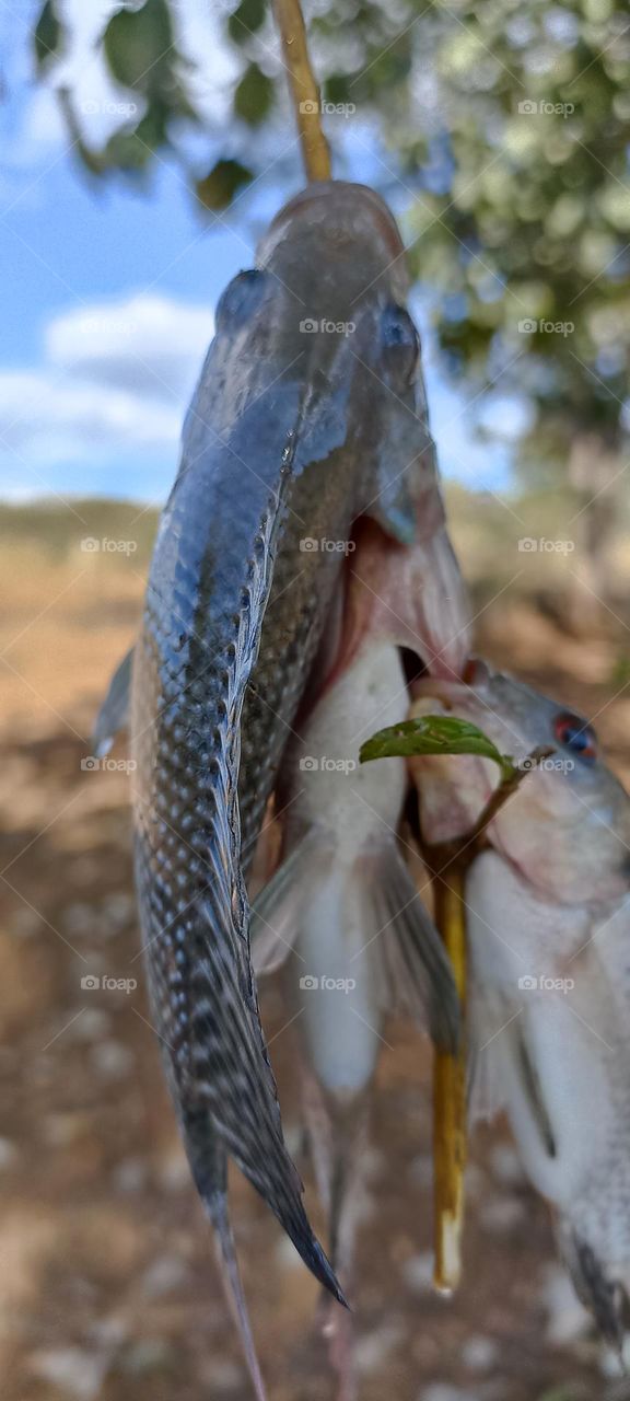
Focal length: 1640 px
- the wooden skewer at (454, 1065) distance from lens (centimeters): 25.5
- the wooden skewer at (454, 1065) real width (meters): 0.006
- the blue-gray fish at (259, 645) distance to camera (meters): 0.234
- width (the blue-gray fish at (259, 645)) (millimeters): 41
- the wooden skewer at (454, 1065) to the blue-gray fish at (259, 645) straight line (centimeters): 7.4
